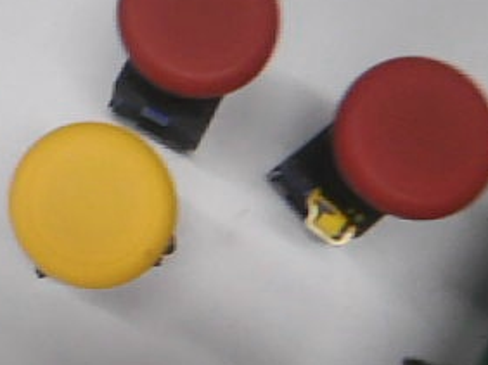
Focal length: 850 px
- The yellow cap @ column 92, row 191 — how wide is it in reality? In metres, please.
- 0.038 metres
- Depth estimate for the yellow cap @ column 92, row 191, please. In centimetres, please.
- 19.2 centimetres
